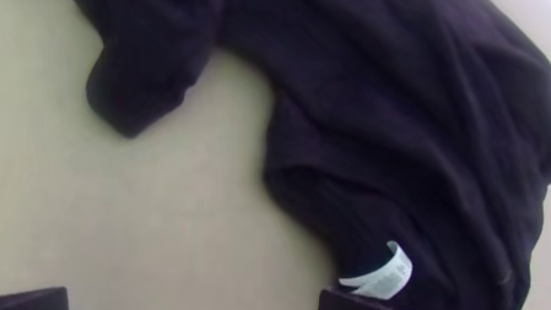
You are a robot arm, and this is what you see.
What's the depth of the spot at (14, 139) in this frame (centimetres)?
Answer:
I'd estimate 18.9 centimetres.
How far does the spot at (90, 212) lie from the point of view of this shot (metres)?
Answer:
Roughly 0.197 metres from the viewpoint.
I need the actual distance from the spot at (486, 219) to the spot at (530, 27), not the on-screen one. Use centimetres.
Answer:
It comes to 25.3 centimetres.
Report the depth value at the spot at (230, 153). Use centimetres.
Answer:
That's 22.7 centimetres.
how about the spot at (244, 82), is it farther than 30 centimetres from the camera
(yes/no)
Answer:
No
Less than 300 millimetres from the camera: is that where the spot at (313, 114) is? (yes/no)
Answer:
Yes
